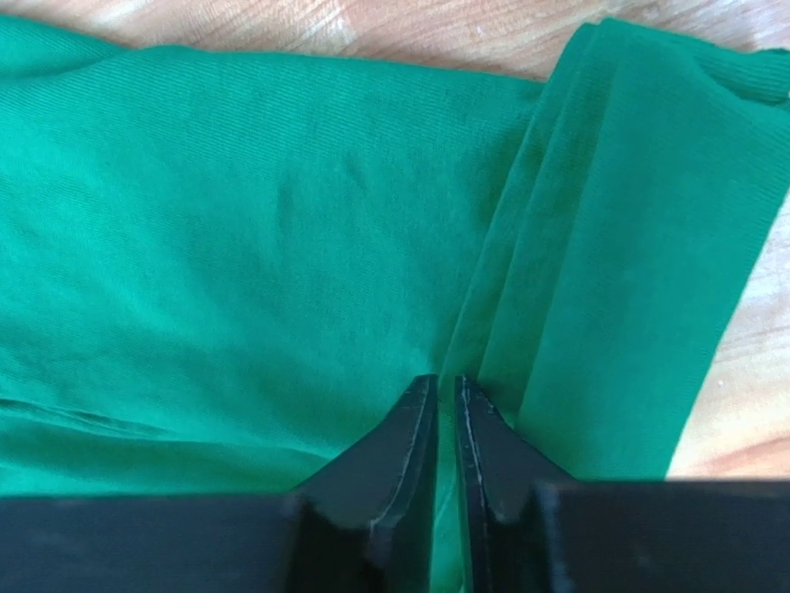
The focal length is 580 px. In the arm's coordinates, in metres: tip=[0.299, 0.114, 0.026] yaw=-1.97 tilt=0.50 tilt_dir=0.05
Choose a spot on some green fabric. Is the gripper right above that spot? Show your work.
Green fabric: pixel (209, 238)
Where the gripper would land: (446, 390)
Gap right in the image: about -0.063 m
Gap up in the image: about 0.036 m
Image right, in the arm's axes = (cos(yaw), sin(yaw)) = (cos(-1.97), sin(-1.97)) = (-0.389, -0.921)
Image up, in the arm's axes = (-sin(yaw), cos(yaw)) = (0.921, -0.389)
Move = gap right * image right + gap up * image up = -0.063 * (-0.389, -0.921) + 0.036 * (0.921, -0.389) = (0.058, 0.044) m
New position = tip + move = (0.299, 0.114) + (0.058, 0.044) = (0.357, 0.158) m
Distance to move = sqrt(0.058^2 + 0.044^2) = 0.073 m
Lined up (within 0.02 m)? 0.073 >= 0.02, so no
